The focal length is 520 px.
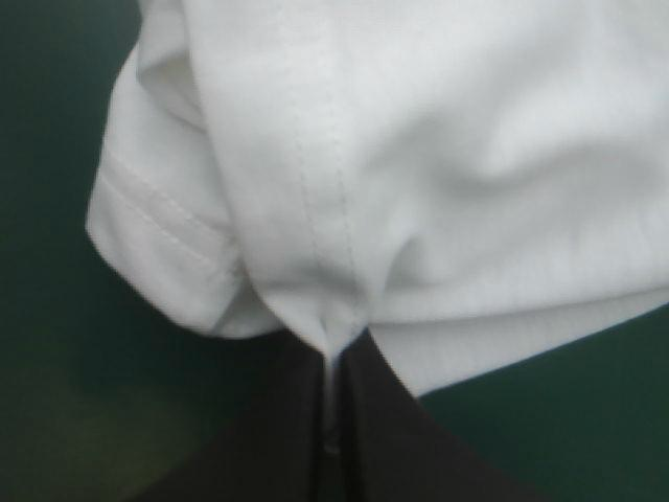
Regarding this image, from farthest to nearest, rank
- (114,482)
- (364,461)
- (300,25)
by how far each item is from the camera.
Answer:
(114,482)
(300,25)
(364,461)

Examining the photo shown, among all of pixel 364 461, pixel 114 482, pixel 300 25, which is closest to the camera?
pixel 364 461

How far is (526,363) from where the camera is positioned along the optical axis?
133mm

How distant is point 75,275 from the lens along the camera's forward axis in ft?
0.415

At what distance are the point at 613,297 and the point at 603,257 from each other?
11 mm

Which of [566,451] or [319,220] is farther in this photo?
[566,451]

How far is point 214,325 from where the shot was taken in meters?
0.109

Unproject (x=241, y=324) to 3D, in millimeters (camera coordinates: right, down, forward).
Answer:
(-20, 23, 117)

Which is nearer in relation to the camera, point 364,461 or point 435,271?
point 364,461

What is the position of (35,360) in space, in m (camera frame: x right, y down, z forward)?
(-0.071, 0.033, 0.126)

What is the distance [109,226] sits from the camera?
10.8 centimetres

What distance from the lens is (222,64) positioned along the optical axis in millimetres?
91

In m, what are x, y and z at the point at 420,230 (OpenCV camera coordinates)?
(0.022, 0.001, 0.124)

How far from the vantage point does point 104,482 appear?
12.8 centimetres

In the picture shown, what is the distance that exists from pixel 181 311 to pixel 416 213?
5.7cm

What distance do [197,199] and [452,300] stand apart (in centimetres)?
6.8

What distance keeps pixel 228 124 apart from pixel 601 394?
4.54 inches

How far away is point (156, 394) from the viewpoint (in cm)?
12.8

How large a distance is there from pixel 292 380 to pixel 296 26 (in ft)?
0.205

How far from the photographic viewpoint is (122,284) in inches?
5.01

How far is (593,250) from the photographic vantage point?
0.138 meters

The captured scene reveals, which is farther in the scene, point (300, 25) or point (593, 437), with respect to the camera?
point (593, 437)
